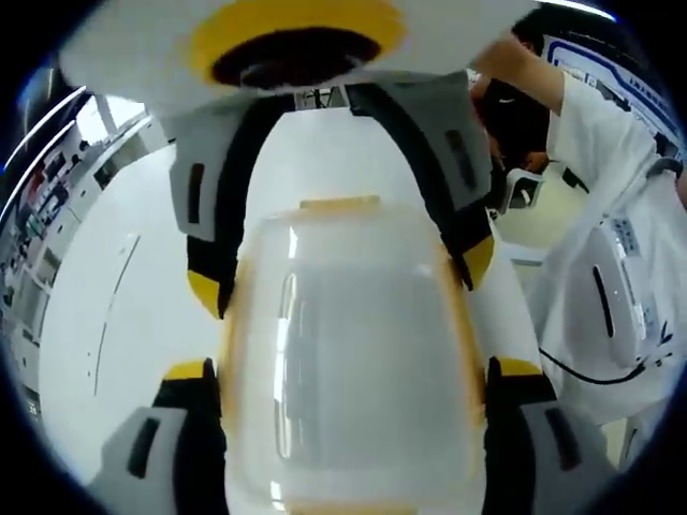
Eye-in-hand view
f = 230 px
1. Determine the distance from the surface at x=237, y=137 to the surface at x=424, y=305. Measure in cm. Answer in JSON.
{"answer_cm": 19.4}
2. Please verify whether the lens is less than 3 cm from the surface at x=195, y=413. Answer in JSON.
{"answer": false}
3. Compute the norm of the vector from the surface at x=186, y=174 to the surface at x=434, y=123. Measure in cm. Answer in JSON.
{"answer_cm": 9.8}
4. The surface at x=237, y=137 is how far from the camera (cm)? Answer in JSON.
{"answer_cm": 6.6}
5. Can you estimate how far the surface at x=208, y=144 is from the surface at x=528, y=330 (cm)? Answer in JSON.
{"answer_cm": 28.8}
